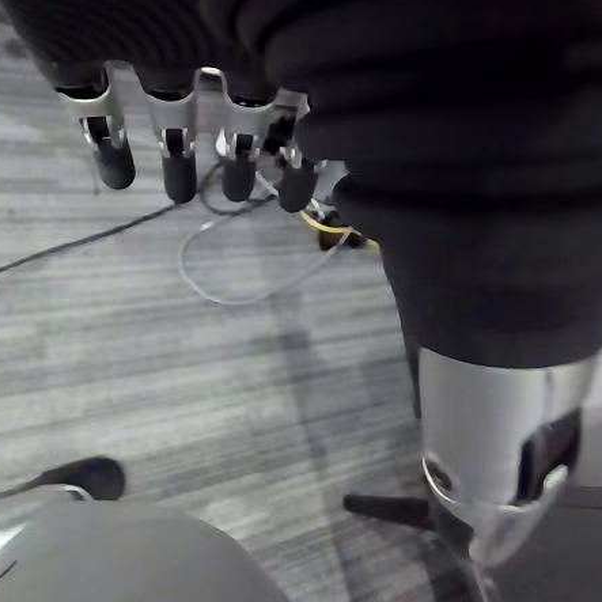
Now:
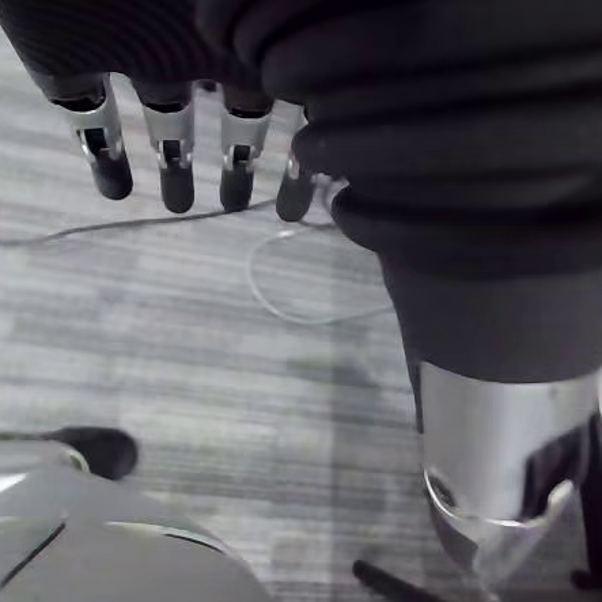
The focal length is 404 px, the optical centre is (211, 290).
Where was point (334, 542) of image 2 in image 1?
[322, 488]
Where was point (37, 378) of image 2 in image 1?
out of view
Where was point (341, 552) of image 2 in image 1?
[330, 494]
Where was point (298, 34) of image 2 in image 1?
on the gripper
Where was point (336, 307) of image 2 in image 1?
[268, 282]
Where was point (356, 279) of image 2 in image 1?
[279, 252]
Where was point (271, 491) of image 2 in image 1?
[256, 464]
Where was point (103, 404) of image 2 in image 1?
[76, 435]
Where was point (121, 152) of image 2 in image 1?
moved
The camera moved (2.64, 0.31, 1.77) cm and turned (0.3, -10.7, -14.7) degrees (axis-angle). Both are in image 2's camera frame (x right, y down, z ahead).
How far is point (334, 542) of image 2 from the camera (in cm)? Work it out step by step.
In image 1: (322, 488)
Lens distortion: small
With the camera's turn undone = (322, 488) rotated by (-0.3, 10.7, 14.7) degrees = (348, 536)
Shift in x = 348 - 334 = 14 px
Pixels from centre = 348 - 211 = 137 px
Depth = (focal length * move right - pixels from centre * move ahead) / shift = (404 * 2.64 - 137 * 1.77) / 14 = (1066.56 - 242.49) / 14 = 824.07 / 14 = 58.9 cm
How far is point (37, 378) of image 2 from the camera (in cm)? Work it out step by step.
In image 1: out of view, so can't triangulate
Depth by eye: about 55.3 cm
